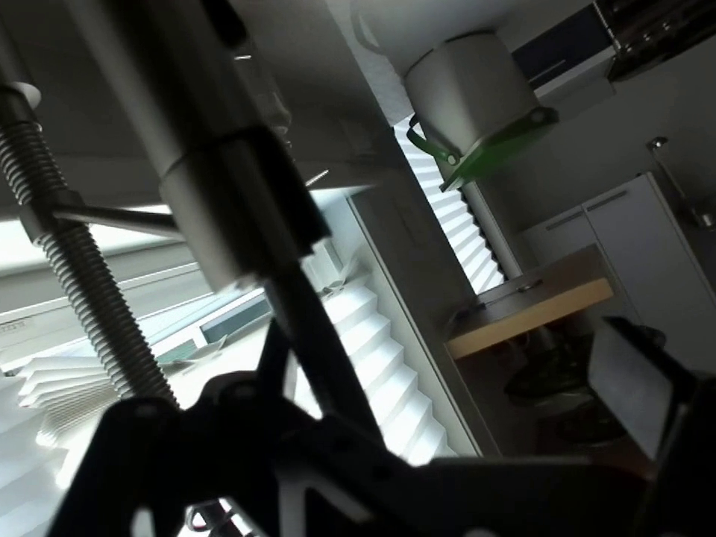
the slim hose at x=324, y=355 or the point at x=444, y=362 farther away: point at x=444, y=362
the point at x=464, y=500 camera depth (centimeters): 7.9
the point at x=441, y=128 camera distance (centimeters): 97.6
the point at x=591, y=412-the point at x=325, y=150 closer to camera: point at x=325, y=150
